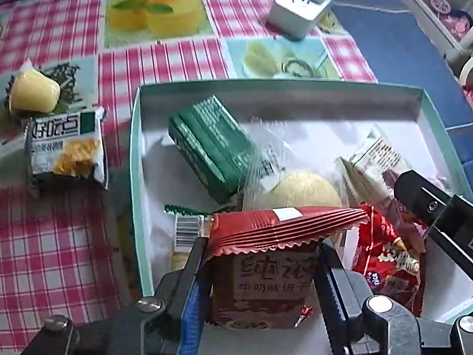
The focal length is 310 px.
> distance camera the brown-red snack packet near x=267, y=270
roughly 104mm
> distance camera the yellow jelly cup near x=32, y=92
roughly 192mm
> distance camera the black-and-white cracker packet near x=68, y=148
roughly 184mm
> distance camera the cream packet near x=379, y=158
roughly 251mm
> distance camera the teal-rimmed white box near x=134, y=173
roughly 190mm
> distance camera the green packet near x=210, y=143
roughly 211mm
